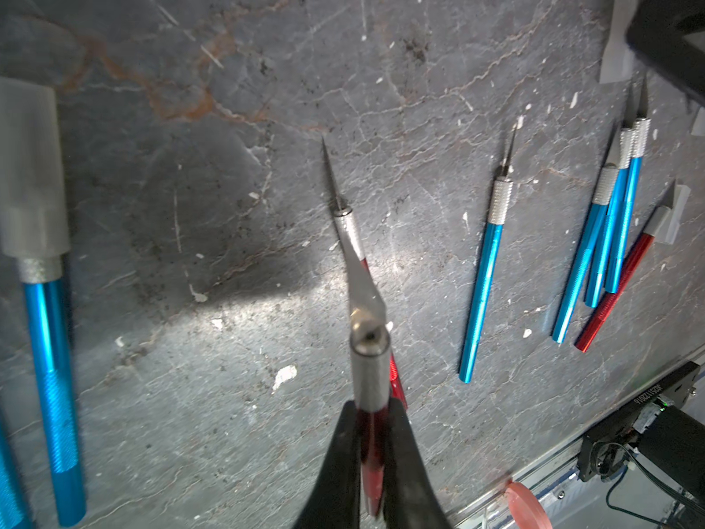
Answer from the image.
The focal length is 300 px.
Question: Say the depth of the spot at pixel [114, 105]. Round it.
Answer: About 8 cm.

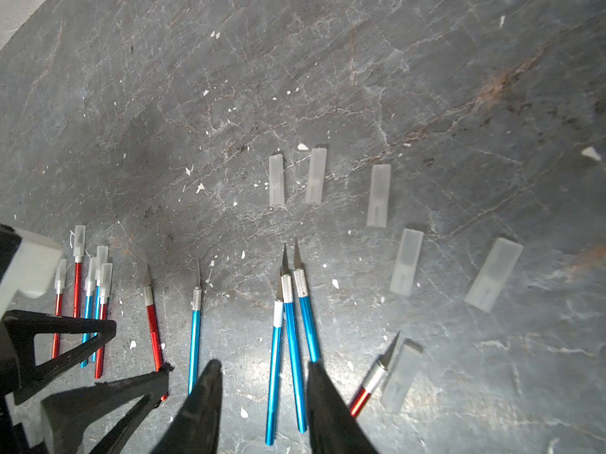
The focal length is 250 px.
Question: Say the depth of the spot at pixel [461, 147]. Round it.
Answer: About 18 cm.

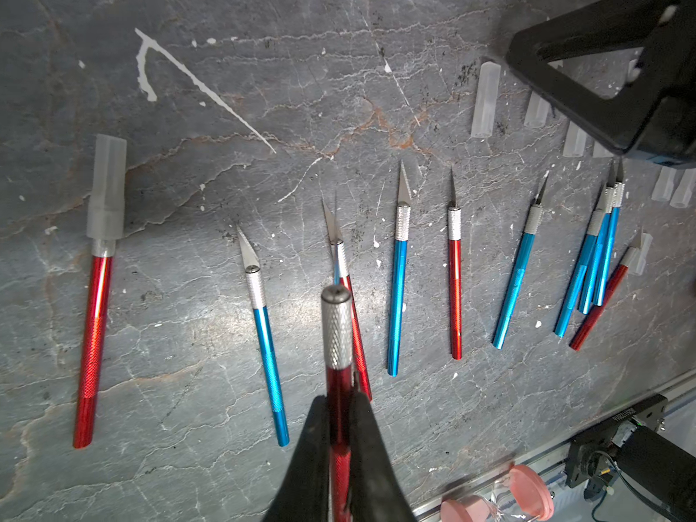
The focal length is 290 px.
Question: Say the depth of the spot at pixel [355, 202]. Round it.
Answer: About 17 cm.

